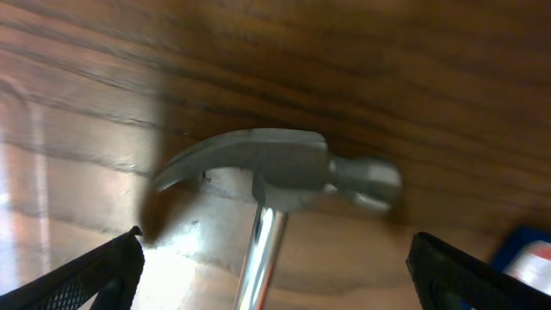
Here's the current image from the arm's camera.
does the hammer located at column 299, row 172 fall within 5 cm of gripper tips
yes
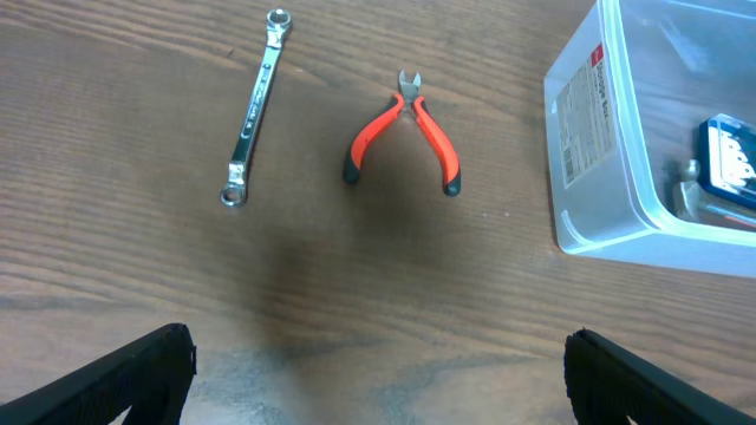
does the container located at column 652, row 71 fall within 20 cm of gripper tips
no
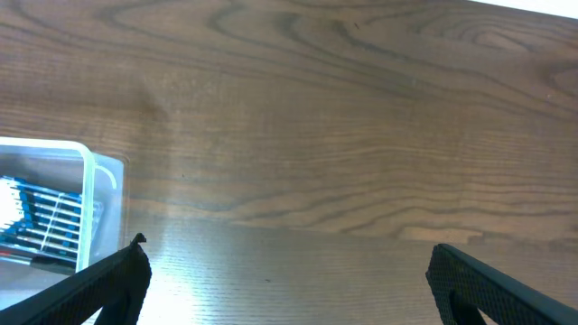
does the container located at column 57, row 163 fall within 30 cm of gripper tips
no
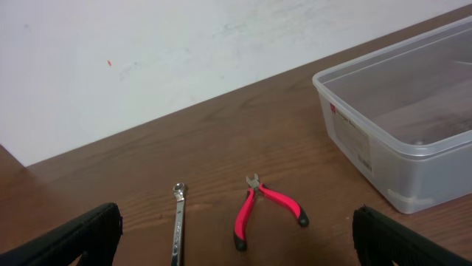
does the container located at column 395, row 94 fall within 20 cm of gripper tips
no
